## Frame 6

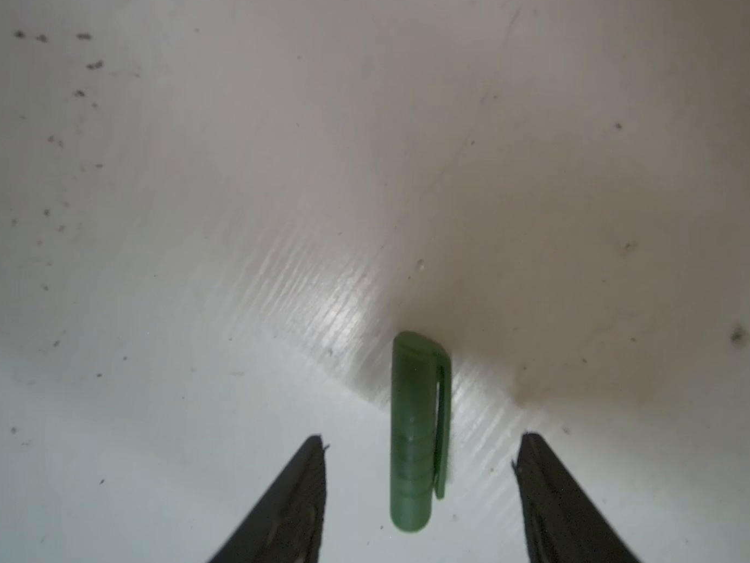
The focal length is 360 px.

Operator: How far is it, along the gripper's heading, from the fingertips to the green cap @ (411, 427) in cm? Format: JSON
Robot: {"estimate_cm": 0.9}
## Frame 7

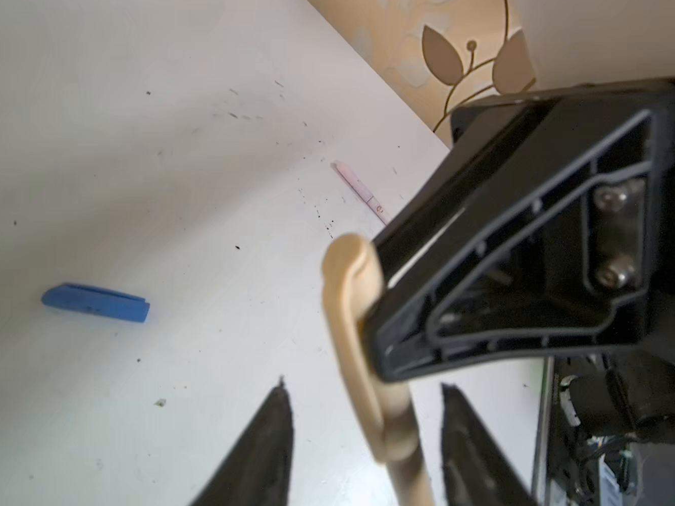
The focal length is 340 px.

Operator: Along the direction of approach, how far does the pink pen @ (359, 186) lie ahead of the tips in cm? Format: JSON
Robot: {"estimate_cm": 33.6}
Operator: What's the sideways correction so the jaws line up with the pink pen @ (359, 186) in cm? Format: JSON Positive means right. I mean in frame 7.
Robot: {"right_cm": -0.6}
